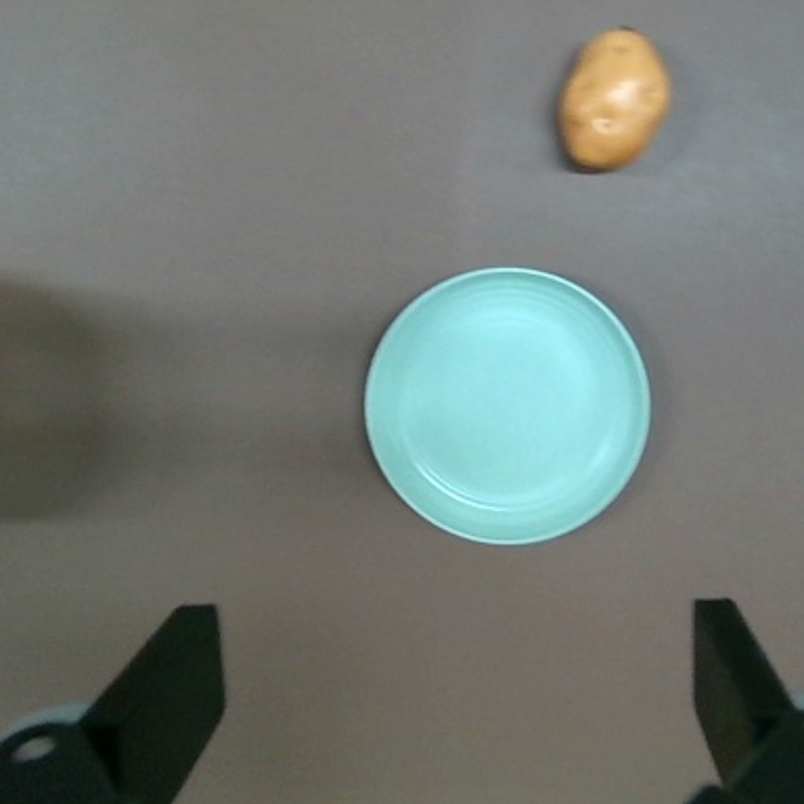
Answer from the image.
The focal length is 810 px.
<question>What forward advance puts the fingertips level with the pale green plate near (509, 394) in cm? A rough figure will do.</question>
<answer>Something like 42 cm.</answer>
